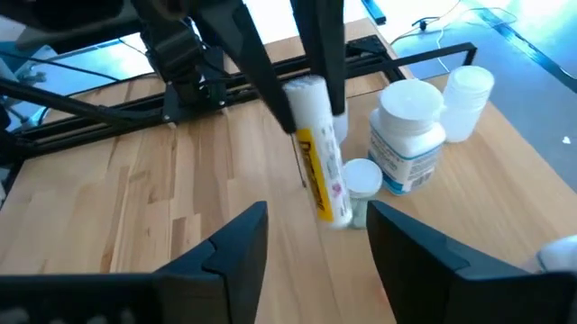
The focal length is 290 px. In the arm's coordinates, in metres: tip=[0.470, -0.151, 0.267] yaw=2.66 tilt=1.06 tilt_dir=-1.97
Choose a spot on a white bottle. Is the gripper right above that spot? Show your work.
White bottle: pixel (410, 135)
Spot straight below the gripper: (336, 300)
Offset right in the image ≈ 0.059 m
Offset up in the image ≈ 0.081 m
Image right, in the arm's axes = (cos(yaw), sin(yaw)) = (cos(2.66), sin(2.66)) = (-0.886, 0.463)
Image up, in the arm's axes = (-sin(yaw), cos(yaw)) = (-0.463, -0.886)
Move = offset right · image right + offset up · image up = 0.059 · (-0.886, 0.463) + 0.081 · (-0.463, -0.886) = (-0.090, -0.044) m
Goal = tip + move = (0.470, -0.151) + (-0.090, -0.044) = (0.380, -0.195) m
Length of the move = √((-0.090)² + (-0.044)²) = 0.100 m
Lined up (within 0.02 m)? 0.100 ≥ 0.02, so no
